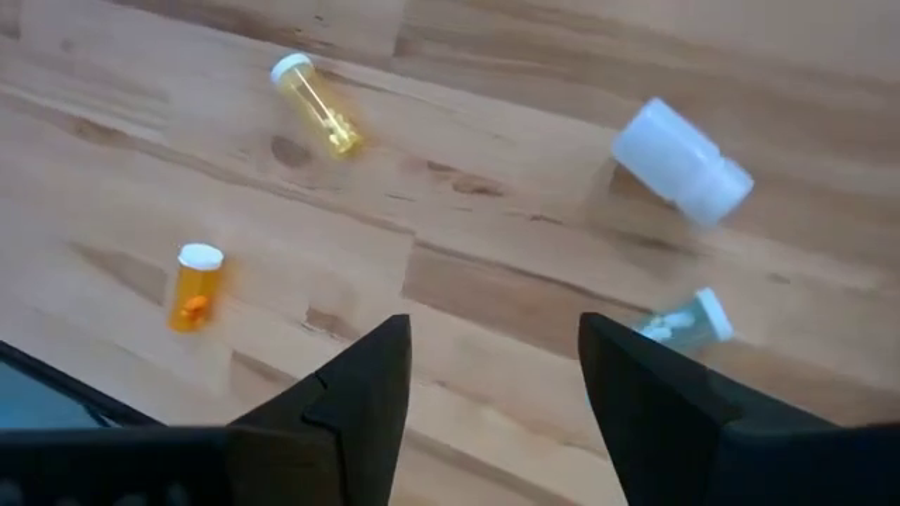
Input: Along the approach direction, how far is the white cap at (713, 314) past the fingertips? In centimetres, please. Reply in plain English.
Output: Moving straight along its axis, the tool tip reaches the level of the white cap at (713, 314) after 10.2cm.
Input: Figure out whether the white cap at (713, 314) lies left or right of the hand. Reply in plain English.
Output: In the photo, the white cap at (713, 314) is found to the right of the gripper.
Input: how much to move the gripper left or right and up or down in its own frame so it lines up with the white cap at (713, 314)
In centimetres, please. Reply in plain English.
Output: In the gripper's frame, pointing the fingers straight at the white cap at (713, 314) calls for a shift of 11.4cm to the right and 5.0cm down.
